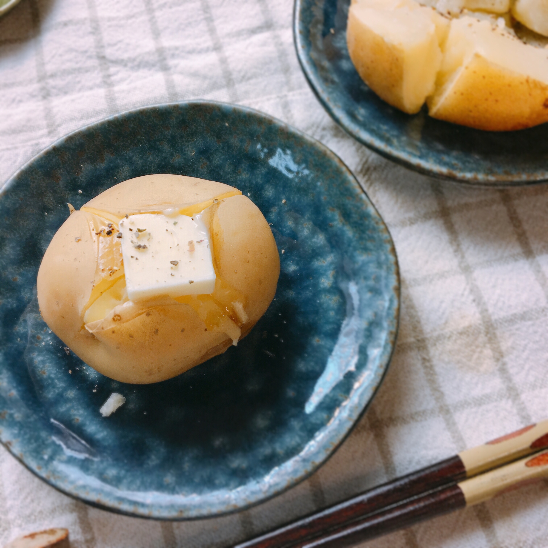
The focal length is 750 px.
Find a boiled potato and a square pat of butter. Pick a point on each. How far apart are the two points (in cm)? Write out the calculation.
Boiled potato: pixel (160, 317), depth ≈ 24.4 cm
Square pat of butter: pixel (165, 256), depth ≈ 24.7 cm
Difference across the image ≈ 2.0 cm
Depth difference = 24.7 − 24.4 = 0.3 cm
Distance = √(difference across the image² + depth difference²) = √(2.0² + 0.3²) = 2.0 cm
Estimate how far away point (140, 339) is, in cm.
24.5
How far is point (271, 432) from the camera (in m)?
0.264
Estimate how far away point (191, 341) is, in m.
0.250
